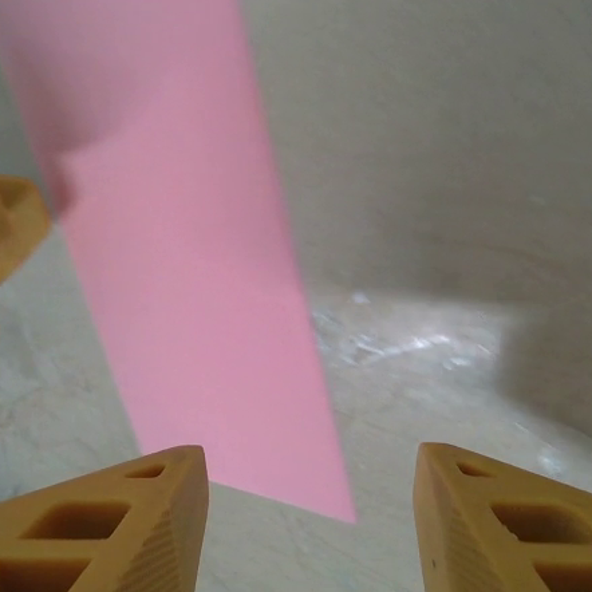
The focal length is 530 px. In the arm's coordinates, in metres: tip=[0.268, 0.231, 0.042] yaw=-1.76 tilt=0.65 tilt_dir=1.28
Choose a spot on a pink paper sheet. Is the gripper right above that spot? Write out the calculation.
Pink paper sheet: at (126, 54)
Where the gripper would land: (399, 387)
Error right in the image ≈ -0.080 m
Error up in the image ≈ 0.068 m
Image right, in the arm's axes = (cos(yaw), sin(yaw)) = (cos(-1.76), sin(-1.76)) = (-0.188, -0.982)
Image up, in the arm's axes = (-sin(yaw), cos(yaw)) = (0.982, -0.188)
Move = error right × image right + error up × image up = -0.080 × (-0.188, -0.982) + 0.068 × (0.982, -0.188) = (0.082, 0.066) m
Goal = tip + move = (0.268, 0.231) + (0.082, 0.066) = (0.350, 0.297) m
Distance to move = √(0.082² + 0.066²) = 0.105 m
Lined up (within 0.02 m)? 0.105 ≥ 0.02, so no
